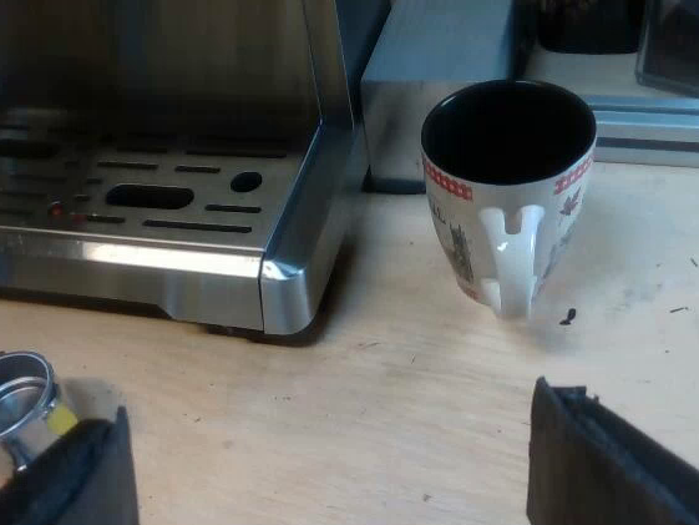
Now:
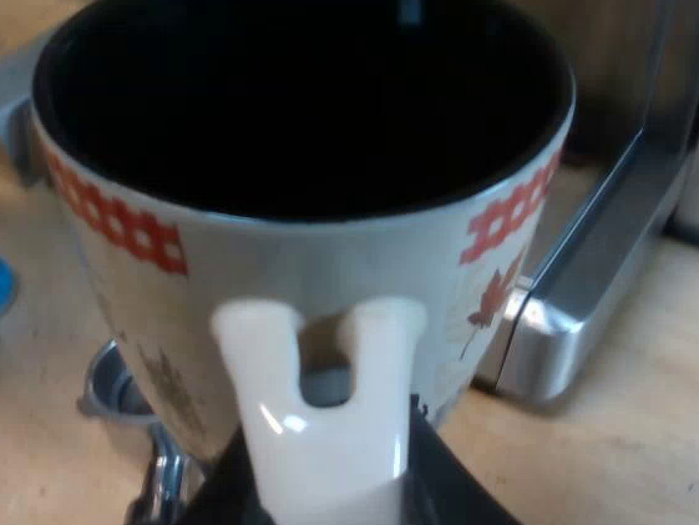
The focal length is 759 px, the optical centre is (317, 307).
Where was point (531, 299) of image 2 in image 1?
[264, 261]
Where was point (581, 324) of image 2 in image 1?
[303, 269]
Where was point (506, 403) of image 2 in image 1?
[280, 344]
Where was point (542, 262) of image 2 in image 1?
[267, 234]
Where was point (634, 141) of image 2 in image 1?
[319, 129]
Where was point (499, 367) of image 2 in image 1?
[260, 318]
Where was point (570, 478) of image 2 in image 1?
[333, 380]
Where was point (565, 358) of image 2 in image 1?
[301, 296]
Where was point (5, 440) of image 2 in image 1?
out of view
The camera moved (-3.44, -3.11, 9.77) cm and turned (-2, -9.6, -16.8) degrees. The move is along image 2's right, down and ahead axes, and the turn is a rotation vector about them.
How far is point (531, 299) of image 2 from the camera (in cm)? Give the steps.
In image 1: (264, 261)
Lens distortion: small
Without the rotation = (264, 261) rotated by (2, 9.6, 16.8) degrees = (409, 240)
Parallax in x = 409 - 531 = -122 px
Pixels from centre = 409 - 317 = 92 px
Depth = (focal length × move right - pixels from centre × move ahead) / parallax = (759 × (-3.44) - 92 × 9.77) / (-122) = (-2610.96 - 898.84) / (-122) = -3509.8 / (-122) = 28.8 cm
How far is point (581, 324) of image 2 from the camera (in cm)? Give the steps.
In image 1: (303, 269)
Lens distortion: small
Without the rotation = (303, 269) rotated by (2, 9.6, 16.8) degrees = (445, 258)
Parallax in x = 445 - 581 = -136 px
Pixels from centre = 445 - 317 = 128 px
Depth = (focal length × move right - pixels from centre × move ahead) / parallax = (759 × (-3.44) - 128 × 9.77) / (-136) = (-2610.96 - 1250.56) / (-136) = -3861.52 / (-136) = 28.4 cm
